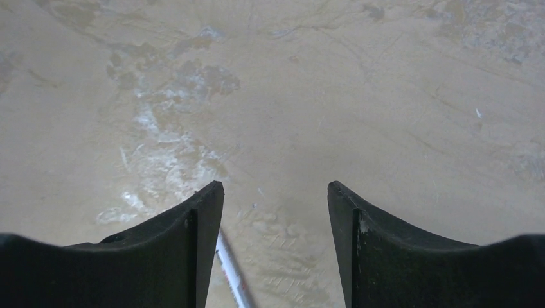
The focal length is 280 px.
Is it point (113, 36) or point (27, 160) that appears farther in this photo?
point (113, 36)

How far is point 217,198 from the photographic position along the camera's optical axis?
135 millimetres

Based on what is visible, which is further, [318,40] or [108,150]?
[318,40]

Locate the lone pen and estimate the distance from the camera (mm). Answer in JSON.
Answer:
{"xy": [230, 266], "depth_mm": 223}

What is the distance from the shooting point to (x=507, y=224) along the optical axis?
0.749 ft

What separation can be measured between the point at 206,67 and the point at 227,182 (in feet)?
0.360

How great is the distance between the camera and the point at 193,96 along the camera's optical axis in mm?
252

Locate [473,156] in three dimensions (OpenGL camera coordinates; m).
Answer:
(0.171, 0.001, -0.240)

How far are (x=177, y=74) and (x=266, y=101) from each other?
0.087 meters

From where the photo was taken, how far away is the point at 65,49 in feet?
0.861

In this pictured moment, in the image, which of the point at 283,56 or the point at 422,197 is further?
the point at 283,56

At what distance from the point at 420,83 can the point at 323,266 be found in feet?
0.607

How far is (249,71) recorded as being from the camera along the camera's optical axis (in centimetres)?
25.7

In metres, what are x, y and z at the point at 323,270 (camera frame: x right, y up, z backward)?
(0.037, -0.091, -0.222)

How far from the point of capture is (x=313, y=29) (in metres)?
0.265

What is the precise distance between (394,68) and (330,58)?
0.060m

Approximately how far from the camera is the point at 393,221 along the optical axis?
0.298ft

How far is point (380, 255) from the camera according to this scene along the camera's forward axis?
7.4 cm
